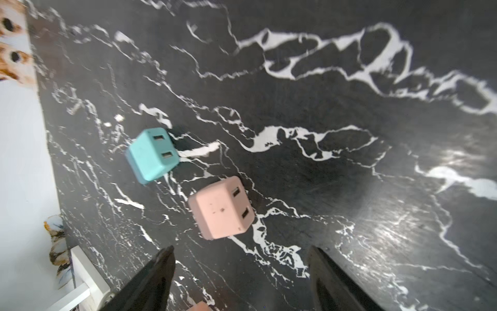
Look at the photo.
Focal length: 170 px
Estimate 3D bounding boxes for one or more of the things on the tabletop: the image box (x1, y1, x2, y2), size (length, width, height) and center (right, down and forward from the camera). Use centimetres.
pink cube: [188, 176, 255, 239]; [4.5, 4.2, 2.8]; [-2.3, 4.1, 15.4] cm

